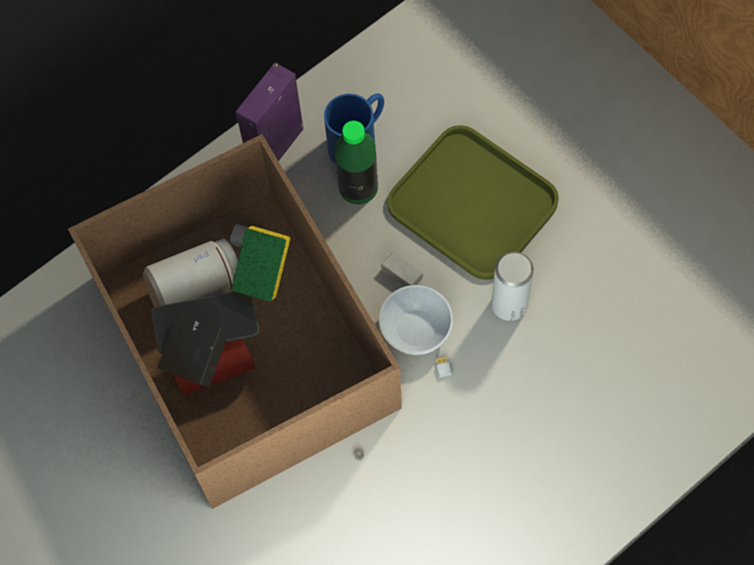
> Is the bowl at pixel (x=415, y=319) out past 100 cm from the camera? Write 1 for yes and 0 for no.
1
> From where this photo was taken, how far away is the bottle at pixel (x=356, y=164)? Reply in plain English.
In camera coordinates, the bottle at pixel (x=356, y=164) has a depth of 216 cm.
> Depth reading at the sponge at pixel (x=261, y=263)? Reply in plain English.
The sponge at pixel (x=261, y=263) lies at roughly 208 cm from the camera.
